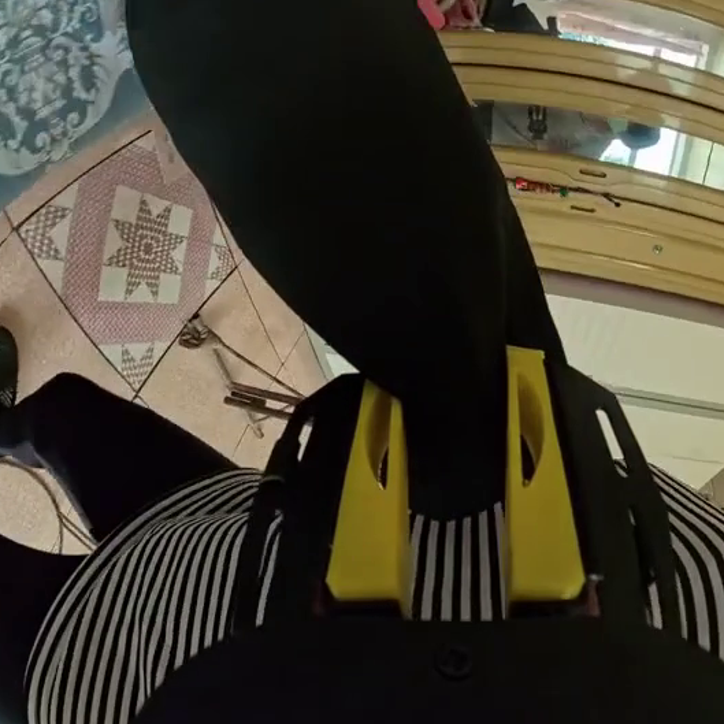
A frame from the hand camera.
Input: Check which of the spot at pixel (669, 459) and the spot at pixel (700, 110) is farther from the camera.
Options: the spot at pixel (700, 110) | the spot at pixel (669, 459)
Output: the spot at pixel (669, 459)
Input: How far back from the lens is the spot at pixel (524, 188)?
Options: 121.6 cm | 182.7 cm | 80.9 cm
Output: 121.6 cm
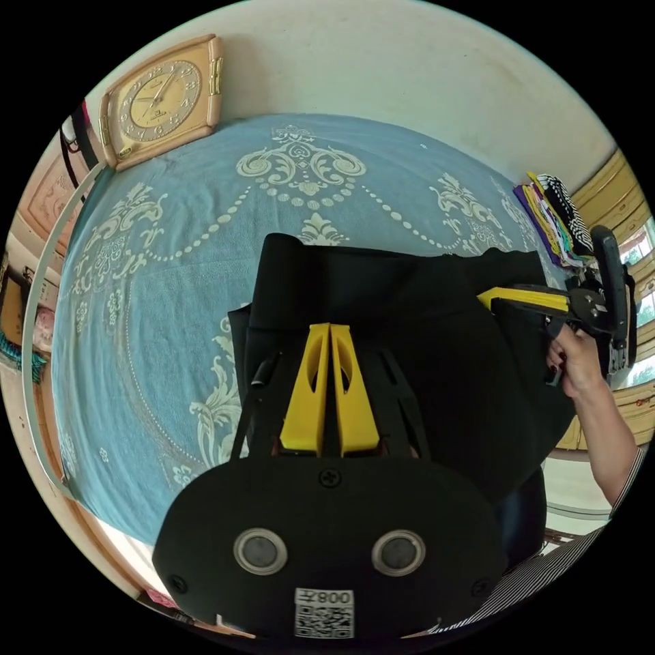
Input: Check which of the spot at pixel (211, 477) and the spot at pixel (382, 245) is farther from the camera.
Options: the spot at pixel (382, 245) | the spot at pixel (211, 477)
Output: the spot at pixel (382, 245)
Input: How far back from the lens is the spot at pixel (288, 475)?
Options: 1.0 cm | 2.1 cm | 4.7 cm
Output: 4.7 cm
